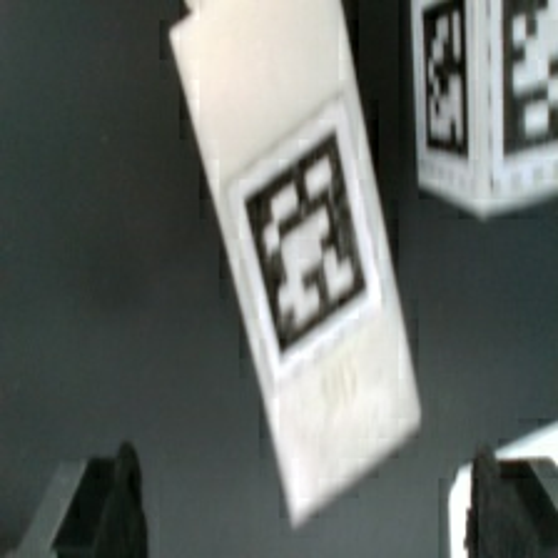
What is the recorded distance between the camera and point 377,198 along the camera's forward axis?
7.8cm

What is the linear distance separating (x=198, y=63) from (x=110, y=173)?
1.71 inches

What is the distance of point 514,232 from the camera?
11.7cm

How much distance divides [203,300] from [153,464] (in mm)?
31

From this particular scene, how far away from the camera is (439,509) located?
0.414 feet

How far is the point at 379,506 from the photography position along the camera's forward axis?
0.407 feet

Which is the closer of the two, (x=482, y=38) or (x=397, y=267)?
(x=482, y=38)

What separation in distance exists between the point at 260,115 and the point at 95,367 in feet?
0.22

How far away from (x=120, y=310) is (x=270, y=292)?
5.1 cm

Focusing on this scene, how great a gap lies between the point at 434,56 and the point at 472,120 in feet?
0.06

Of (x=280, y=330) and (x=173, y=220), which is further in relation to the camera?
(x=173, y=220)

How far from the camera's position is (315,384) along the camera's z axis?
0.269ft

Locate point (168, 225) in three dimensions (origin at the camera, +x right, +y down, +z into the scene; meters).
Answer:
(-0.031, -0.007, 0.106)

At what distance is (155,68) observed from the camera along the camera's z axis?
0.10 meters

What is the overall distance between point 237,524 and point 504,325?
8.8cm

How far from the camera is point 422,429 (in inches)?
4.81

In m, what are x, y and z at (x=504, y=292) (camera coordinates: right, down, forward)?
(0.067, 0.003, 0.120)

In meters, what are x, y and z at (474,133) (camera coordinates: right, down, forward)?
(0.039, -0.016, 0.081)

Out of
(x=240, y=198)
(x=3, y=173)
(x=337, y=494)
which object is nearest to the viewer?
(x=240, y=198)

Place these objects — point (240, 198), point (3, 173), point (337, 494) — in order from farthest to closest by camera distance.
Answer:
point (337, 494), point (3, 173), point (240, 198)

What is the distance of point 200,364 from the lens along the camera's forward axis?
11.2 centimetres

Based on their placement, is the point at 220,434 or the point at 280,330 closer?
the point at 280,330

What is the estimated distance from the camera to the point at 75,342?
0.353 feet
